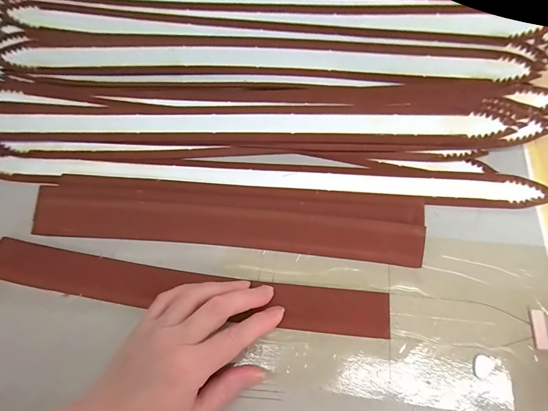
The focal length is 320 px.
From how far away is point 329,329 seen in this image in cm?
26.2

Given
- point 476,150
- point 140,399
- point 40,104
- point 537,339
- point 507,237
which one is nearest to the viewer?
point 140,399

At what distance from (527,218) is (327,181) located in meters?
0.187

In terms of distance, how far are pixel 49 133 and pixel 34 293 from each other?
16.9cm

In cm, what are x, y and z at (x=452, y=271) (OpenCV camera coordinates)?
(15.5, 5.7, 26.8)

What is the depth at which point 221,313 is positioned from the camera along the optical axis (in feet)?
0.784

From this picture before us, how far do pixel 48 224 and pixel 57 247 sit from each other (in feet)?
0.075

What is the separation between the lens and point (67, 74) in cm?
39.5

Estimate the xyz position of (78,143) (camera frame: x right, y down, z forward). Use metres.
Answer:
(-0.206, -0.066, 0.358)

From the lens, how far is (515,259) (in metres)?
0.267

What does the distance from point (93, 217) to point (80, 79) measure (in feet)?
0.580

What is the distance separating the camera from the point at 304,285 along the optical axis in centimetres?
27.6

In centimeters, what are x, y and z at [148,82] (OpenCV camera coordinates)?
(-14.0, -13.8, 37.5)

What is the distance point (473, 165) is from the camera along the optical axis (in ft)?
0.994

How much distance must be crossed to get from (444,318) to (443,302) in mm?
13

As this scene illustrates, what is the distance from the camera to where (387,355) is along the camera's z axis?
0.249 meters

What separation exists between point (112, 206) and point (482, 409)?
0.360 m

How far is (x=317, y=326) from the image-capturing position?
264 millimetres

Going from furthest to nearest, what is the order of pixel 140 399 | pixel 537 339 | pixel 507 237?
pixel 507 237 → pixel 537 339 → pixel 140 399

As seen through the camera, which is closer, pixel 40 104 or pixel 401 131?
pixel 401 131

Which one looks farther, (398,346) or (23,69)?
(23,69)

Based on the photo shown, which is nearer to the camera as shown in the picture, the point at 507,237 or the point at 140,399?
the point at 140,399

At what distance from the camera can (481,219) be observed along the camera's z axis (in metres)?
0.284
